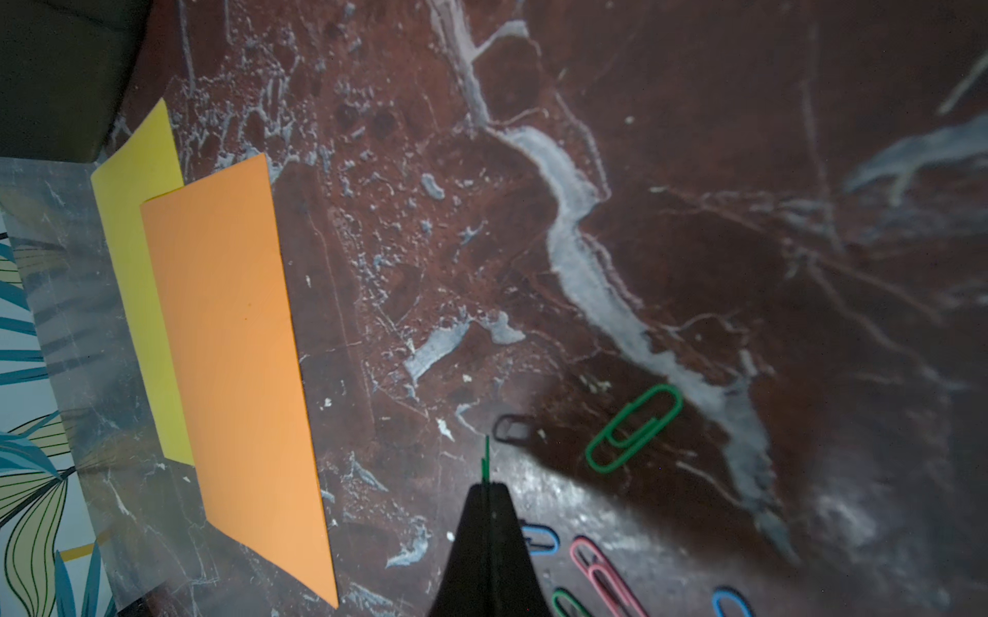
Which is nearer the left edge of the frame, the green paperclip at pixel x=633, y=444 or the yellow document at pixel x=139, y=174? the yellow document
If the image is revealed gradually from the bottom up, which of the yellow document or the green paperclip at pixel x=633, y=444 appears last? the yellow document
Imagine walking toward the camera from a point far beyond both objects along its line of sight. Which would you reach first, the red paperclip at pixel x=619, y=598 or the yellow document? the yellow document
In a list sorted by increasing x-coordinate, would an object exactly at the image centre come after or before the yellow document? after
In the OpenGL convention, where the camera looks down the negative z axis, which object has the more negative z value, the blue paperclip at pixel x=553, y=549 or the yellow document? the yellow document
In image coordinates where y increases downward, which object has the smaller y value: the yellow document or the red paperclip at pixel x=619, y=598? the yellow document
